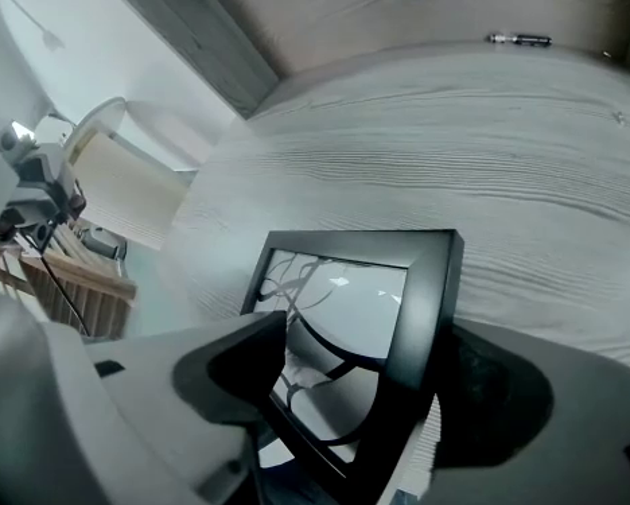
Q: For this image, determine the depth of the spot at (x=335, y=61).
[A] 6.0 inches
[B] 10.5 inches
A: B
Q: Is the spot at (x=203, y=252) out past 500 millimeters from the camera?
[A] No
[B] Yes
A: A
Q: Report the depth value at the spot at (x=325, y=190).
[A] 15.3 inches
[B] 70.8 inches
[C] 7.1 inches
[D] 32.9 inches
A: C
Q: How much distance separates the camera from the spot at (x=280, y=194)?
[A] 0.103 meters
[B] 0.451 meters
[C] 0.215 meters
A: C
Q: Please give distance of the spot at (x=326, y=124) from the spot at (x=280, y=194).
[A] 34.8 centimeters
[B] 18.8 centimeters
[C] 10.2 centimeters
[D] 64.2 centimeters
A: C
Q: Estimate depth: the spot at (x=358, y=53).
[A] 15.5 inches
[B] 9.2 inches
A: B
